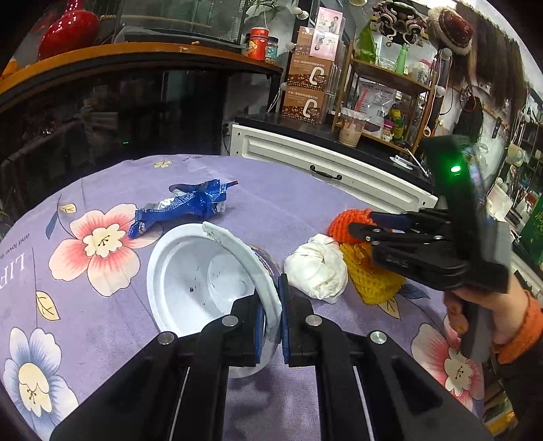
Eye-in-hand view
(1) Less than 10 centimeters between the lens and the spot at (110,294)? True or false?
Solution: False.
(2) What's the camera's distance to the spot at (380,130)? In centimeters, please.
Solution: Roughly 68.3 centimeters.
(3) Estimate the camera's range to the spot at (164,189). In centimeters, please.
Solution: Roughly 29.7 centimeters.
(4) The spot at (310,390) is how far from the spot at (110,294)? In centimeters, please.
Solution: Roughly 19.7 centimeters.
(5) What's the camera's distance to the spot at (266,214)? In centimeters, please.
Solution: Roughly 28.8 centimeters.
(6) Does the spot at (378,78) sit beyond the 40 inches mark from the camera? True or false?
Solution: False.
